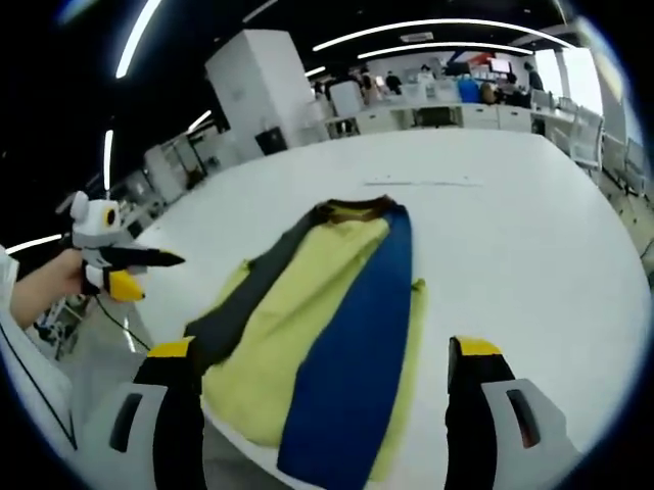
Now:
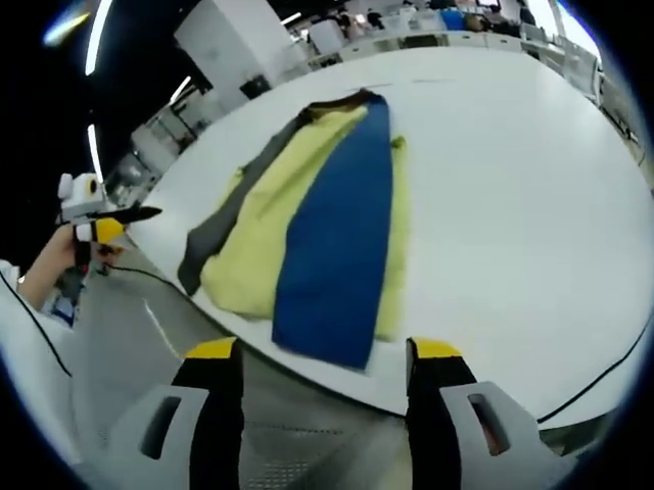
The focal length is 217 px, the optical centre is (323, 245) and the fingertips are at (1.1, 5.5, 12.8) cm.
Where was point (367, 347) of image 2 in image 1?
[361, 484]
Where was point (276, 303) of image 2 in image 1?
[283, 437]
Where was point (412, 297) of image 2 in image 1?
[406, 455]
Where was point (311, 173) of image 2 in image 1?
[324, 305]
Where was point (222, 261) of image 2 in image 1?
[225, 377]
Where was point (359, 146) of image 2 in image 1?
[378, 283]
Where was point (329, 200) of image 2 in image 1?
[342, 349]
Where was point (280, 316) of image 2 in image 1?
[287, 453]
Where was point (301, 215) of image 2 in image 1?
[312, 360]
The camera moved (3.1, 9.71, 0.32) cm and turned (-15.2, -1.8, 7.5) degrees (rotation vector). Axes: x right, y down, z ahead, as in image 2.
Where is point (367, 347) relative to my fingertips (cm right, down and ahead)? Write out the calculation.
Match in image 1: (361, 484)
Lens distortion: too large to triangulate
Depth by eye ≈ 13.6 cm
Right of the camera ≈ 3.0 cm
Down from the camera ≈ 7.0 cm
Offset = (right, down, depth) − fingertips = (3.0, 7.0, 13.6) − (1.1, 5.5, 12.8) = (1.9, 1.5, 0.8) cm
Is that point where the fingertips would close? maybe
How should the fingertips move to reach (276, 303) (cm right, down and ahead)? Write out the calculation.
Match in image 1: (283, 437)
Lens distortion: too large to triangulate
Depth by eye ≈ 18.5 cm
Right of the camera ≈ -4.2 cm
Down from the camera ≈ 5.2 cm
Offset = (right, down, depth) − fingertips = (-4.2, 5.2, 18.5) − (1.1, 5.5, 12.8) = (-5.3, -0.3, 5.7) cm
Is that point where the fingertips would close? no
